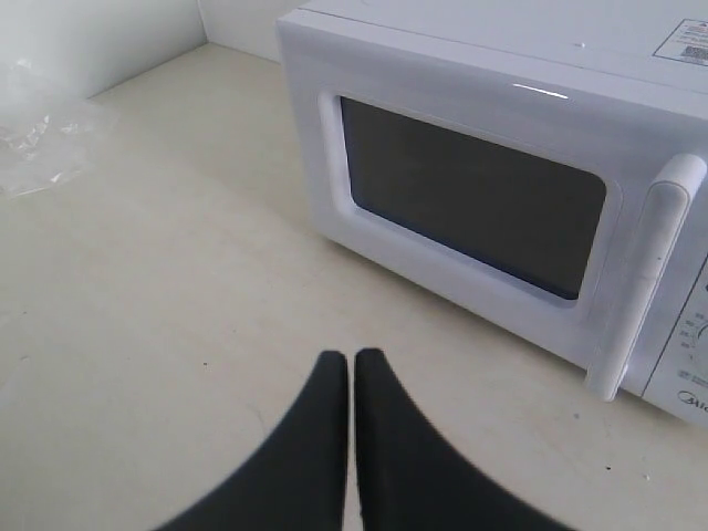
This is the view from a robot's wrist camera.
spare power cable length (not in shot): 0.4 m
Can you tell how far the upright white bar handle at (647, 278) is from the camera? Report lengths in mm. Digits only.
320
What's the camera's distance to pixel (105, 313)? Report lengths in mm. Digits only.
573
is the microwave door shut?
yes, it's shut
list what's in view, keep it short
microwave, clear plastic bag, black gripper fingers, pale tabletop
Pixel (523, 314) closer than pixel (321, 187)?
Yes.
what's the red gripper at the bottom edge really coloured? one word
black
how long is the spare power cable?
The spare power cable is 0.4 m long.
